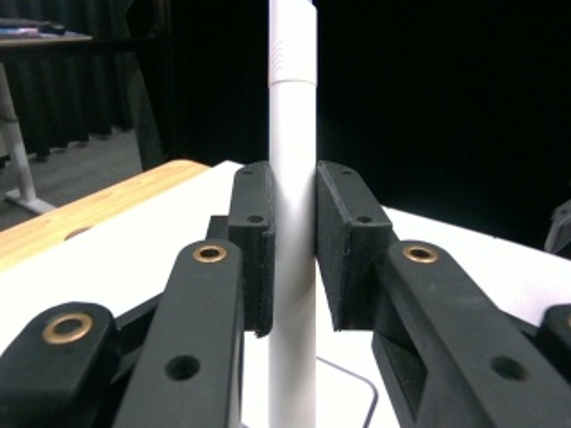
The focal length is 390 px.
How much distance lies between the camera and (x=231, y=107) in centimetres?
106.9

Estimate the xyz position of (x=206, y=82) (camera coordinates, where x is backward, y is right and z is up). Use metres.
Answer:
(-1.125, -0.234, 0.385)

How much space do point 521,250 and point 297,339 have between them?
436 mm

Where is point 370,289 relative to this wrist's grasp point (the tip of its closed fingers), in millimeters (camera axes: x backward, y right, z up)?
(29, 14, -14)

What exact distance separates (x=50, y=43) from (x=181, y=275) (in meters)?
1.265

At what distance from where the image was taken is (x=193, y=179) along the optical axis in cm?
54.2

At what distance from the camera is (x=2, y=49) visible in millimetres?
943

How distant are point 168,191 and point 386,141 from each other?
0.407m

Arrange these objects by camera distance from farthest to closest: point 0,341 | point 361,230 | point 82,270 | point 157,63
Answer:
point 157,63
point 82,270
point 0,341
point 361,230

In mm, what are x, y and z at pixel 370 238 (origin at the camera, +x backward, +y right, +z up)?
(-78, 17, -5)

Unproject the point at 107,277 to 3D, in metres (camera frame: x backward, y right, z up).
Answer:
(-0.345, -0.162, -0.058)

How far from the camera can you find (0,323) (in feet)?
0.939

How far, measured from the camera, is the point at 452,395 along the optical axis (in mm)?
51

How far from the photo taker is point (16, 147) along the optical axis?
1519 mm

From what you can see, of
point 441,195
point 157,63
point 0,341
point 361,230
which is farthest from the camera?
point 157,63

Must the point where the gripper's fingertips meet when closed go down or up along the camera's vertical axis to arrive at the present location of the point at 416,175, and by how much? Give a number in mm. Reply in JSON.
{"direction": "up", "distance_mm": 70}

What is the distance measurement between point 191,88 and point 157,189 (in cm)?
74.8

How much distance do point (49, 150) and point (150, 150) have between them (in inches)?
47.09

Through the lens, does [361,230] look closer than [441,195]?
Yes

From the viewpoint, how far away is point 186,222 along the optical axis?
442mm

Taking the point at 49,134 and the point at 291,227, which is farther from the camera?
the point at 49,134

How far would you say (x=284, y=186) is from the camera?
0.099 meters

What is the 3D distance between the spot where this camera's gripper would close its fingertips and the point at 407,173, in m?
0.632

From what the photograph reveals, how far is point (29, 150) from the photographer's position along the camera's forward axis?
2.138m

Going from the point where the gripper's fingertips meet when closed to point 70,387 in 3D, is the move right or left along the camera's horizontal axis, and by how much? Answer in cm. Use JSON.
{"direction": "left", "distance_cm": 3.1}

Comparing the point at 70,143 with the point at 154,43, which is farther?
the point at 70,143

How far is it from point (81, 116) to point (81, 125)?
2.20 inches
